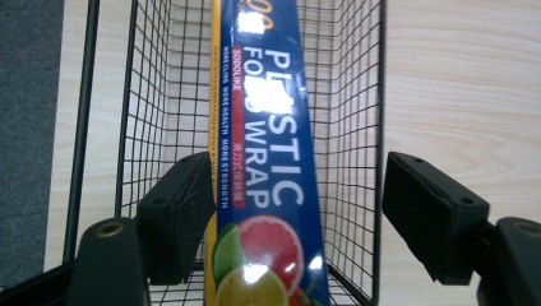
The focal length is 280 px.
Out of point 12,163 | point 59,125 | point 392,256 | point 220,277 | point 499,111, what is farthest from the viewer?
point 12,163

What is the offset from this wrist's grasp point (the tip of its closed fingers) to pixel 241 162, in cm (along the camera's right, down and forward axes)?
(-2.2, -0.3, 0.7)

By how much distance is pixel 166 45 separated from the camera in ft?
0.744

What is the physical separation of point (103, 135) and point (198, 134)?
0.074m

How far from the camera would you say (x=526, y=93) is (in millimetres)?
277

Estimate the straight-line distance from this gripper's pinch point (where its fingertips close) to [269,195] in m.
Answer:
0.015

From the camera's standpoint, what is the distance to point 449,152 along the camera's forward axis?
26.2cm

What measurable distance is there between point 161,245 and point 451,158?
0.278 m

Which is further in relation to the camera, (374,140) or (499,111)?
(499,111)

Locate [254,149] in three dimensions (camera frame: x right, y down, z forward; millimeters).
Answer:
(-7, -2, 125)

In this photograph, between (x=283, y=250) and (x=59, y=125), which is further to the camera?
(x=59, y=125)

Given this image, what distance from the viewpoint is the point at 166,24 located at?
0.748 ft

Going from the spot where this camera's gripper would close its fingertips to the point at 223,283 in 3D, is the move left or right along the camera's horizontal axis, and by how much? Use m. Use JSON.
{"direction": "left", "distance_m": 0.027}

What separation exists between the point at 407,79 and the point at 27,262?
1.041 m

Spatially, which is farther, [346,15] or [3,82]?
[3,82]

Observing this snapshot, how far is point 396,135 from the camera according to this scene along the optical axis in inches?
10.03

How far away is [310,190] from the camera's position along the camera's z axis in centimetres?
12.4

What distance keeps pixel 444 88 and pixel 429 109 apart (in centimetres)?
2.6

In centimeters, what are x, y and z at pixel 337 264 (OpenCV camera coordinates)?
(5.9, 9.8, 24.3)

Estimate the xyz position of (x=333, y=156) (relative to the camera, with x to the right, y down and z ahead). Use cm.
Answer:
(5.6, 0.3, 24.5)

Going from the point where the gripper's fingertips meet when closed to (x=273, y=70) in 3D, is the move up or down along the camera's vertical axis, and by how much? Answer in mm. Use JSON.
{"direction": "up", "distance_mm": 51}

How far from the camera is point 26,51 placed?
79.5 centimetres

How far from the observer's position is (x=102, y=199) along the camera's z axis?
21.8 cm

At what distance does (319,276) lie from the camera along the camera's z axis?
11.1 centimetres

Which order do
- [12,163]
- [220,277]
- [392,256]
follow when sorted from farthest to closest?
[12,163], [392,256], [220,277]

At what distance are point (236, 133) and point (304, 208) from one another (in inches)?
1.77

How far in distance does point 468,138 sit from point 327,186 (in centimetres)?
15.0
